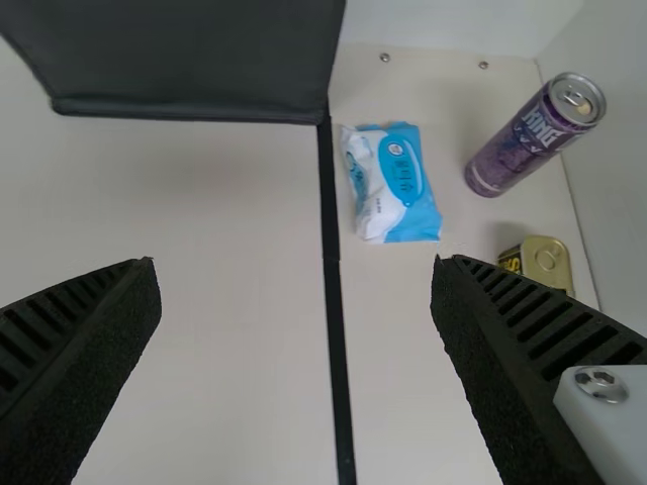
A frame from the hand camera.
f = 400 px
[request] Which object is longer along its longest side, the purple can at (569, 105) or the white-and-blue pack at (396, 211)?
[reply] purple can
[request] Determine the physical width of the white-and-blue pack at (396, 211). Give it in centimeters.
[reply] 8
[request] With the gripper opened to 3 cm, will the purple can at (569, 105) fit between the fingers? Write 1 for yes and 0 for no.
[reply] 0
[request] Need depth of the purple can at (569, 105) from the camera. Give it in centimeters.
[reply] 34
